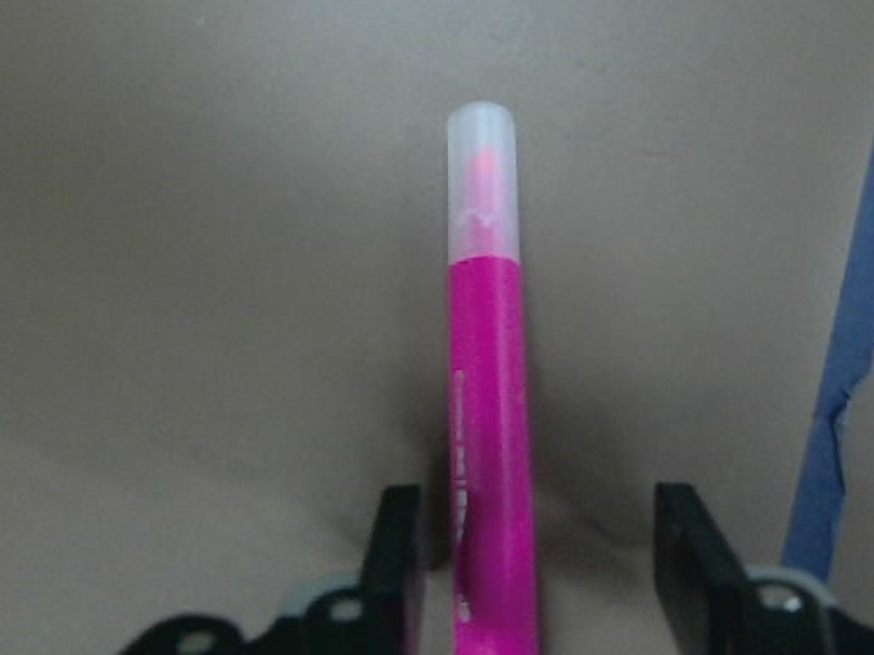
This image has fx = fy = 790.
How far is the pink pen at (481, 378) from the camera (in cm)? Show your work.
Real size ≈ 1.5 cm
Endpoints: (450, 379), (525, 378)
Size in pixels = √((525 - 450)² + (379 - 378)²) = 75 px
Depth = focal length × real size / size in pixels = 790 × 1.5 / 75 = 15.8 cm
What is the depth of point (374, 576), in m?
0.123
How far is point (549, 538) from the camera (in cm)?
16.1
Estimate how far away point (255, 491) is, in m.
0.162
